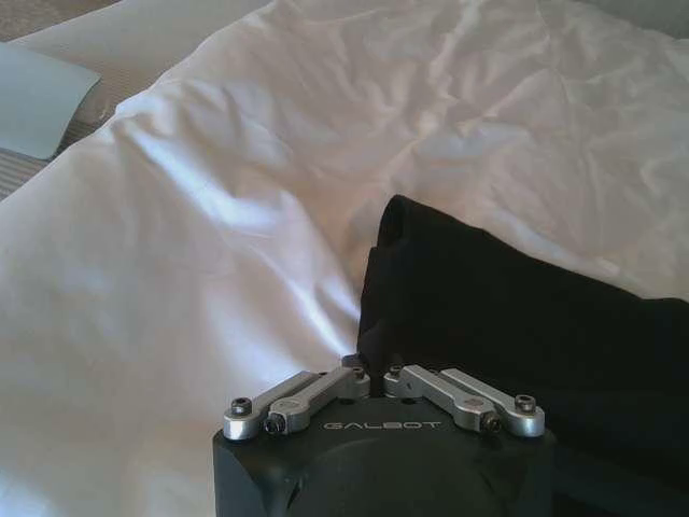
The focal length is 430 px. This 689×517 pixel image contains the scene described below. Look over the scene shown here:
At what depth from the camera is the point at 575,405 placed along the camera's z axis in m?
0.26

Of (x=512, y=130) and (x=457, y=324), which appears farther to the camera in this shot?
(x=512, y=130)

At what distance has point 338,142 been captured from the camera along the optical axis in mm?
418

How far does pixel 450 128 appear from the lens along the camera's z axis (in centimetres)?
47.0

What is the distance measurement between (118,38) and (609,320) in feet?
3.06

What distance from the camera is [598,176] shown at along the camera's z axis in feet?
1.59

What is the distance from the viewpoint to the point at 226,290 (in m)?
0.27

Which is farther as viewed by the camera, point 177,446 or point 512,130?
point 512,130

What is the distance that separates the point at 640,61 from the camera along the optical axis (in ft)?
3.08

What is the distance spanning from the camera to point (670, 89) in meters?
0.83

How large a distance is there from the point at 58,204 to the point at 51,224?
17 mm

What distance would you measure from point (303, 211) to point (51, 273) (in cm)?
16.3

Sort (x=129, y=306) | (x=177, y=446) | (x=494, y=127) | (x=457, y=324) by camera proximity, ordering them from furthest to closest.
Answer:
(x=494, y=127) → (x=457, y=324) → (x=129, y=306) → (x=177, y=446)

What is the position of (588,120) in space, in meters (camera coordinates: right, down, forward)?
(0.347, -0.207, 0.608)

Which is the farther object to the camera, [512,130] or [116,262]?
[512,130]

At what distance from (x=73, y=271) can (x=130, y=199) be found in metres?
0.06

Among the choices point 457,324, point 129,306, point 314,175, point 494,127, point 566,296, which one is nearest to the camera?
point 129,306

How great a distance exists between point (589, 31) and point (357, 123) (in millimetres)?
920

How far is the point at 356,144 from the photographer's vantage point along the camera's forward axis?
424 millimetres

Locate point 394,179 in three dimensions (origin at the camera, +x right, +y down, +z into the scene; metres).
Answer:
(0.044, -0.078, 0.392)

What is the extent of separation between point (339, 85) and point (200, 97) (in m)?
0.19

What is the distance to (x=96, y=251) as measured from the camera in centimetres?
23.4

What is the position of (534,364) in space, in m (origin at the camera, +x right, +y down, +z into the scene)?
(0.126, 0.068, 0.286)
